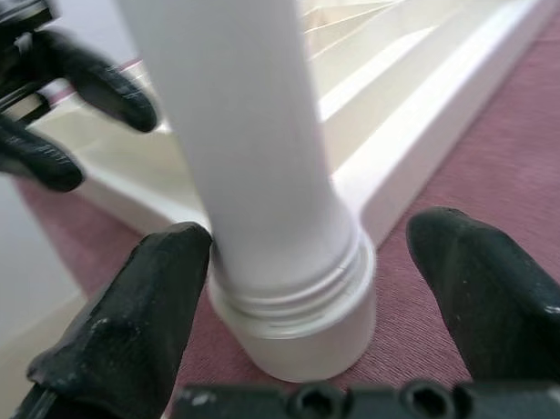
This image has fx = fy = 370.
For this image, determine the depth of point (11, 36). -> Roughly 17.2cm.
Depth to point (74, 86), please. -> Estimated at 17.9cm.
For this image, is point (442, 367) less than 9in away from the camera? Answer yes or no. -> yes
